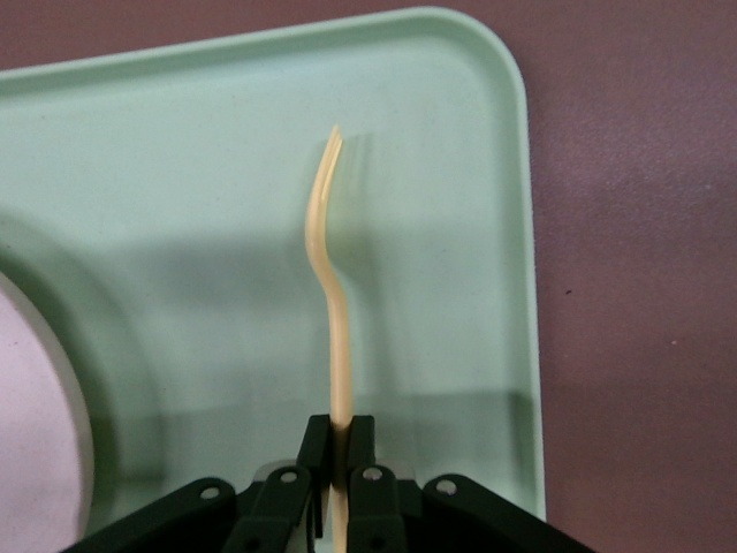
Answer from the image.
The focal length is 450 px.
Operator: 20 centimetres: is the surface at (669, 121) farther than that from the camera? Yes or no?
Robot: no
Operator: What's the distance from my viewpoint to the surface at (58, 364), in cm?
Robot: 17.8 centimetres
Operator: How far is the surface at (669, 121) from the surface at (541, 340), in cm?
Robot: 8.4 centimetres
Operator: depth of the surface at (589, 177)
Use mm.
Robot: 151 millimetres
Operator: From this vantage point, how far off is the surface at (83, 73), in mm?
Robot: 163 millimetres
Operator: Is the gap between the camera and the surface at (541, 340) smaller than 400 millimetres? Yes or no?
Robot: yes
